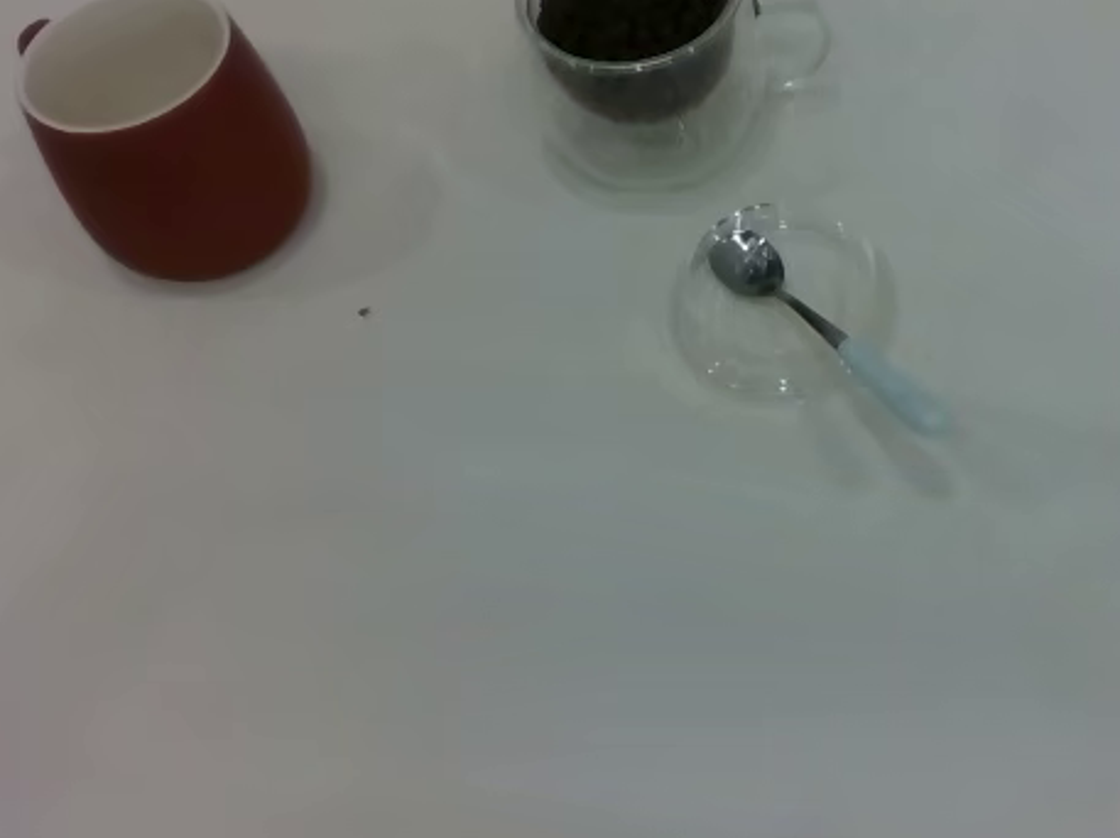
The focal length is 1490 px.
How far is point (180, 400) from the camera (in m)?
0.562
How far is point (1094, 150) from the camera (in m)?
0.595
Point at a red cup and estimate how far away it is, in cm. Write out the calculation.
Location: (167, 138)
Edges: (56, 188), (276, 78)
Apparent size = sqrt((276 - 56)^2 + (188 - 78)^2) = 246 px
Actual size ≈ 9.0 cm
Distance = focal length * actual size / apparent size = 1490 * 9.0 / 246 = 54.5 cm
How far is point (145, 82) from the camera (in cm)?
56.1
